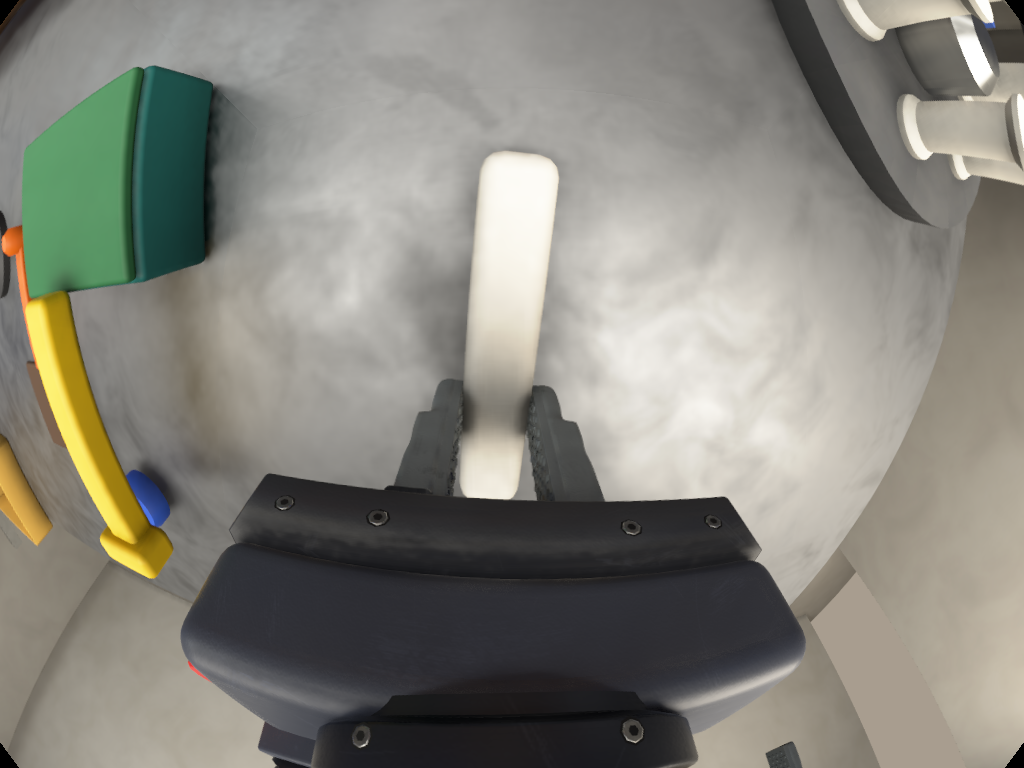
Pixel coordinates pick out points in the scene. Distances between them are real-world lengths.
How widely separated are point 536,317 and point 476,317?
0.071 feet

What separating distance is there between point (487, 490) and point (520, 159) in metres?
0.14

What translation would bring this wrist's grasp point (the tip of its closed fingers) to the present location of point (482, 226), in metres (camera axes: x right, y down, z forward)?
(-0.003, -0.062, -0.043)

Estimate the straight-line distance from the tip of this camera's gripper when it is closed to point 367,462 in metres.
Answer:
0.09

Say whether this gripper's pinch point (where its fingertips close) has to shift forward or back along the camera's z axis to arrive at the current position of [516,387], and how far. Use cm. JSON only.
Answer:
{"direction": "back", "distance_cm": 1.9}

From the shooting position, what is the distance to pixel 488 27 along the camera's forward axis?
110 millimetres

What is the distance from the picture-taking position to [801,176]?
0.14 meters

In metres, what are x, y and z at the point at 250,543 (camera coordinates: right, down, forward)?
(-0.049, 0.030, 0.054)

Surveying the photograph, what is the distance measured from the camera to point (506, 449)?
0.512ft

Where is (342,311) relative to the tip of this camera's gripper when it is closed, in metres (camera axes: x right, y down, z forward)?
(-0.073, -0.042, 0.001)

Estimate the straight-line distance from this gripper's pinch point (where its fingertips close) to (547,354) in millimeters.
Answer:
36

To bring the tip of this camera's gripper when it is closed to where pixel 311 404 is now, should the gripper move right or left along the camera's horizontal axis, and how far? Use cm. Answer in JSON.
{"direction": "left", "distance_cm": 10.2}

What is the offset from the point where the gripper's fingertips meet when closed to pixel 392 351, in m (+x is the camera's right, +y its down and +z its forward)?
(-0.050, -0.024, 0.011)

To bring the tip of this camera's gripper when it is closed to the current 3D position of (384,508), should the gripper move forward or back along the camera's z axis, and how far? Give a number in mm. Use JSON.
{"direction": "back", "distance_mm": 95}

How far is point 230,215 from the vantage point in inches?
5.43

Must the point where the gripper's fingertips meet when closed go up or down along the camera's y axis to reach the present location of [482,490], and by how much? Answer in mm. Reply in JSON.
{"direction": "down", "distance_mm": 40}

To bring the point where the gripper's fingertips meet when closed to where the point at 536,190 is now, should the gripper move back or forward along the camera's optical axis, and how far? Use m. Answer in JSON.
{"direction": "back", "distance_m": 0.050}

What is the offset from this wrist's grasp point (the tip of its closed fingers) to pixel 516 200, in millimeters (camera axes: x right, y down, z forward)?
(9, -69, -48)

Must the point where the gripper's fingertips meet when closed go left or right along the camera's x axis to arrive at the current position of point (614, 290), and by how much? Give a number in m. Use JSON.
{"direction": "right", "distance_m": 0.054}
